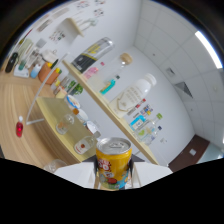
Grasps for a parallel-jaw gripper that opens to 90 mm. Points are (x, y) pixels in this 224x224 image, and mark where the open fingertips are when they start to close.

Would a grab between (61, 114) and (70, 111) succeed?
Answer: No

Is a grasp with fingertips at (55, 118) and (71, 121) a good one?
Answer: Yes

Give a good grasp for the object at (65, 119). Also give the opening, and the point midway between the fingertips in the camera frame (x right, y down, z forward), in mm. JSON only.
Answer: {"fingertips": [[58, 115], [73, 130]], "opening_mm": 66, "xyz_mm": [-139, 31, 235]}

